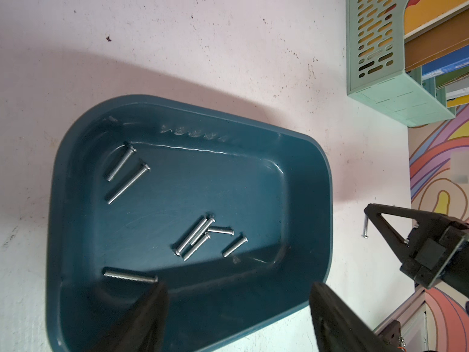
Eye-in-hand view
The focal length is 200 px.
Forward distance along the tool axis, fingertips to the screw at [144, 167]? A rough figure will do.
11 centimetres.
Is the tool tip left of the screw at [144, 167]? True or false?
False.
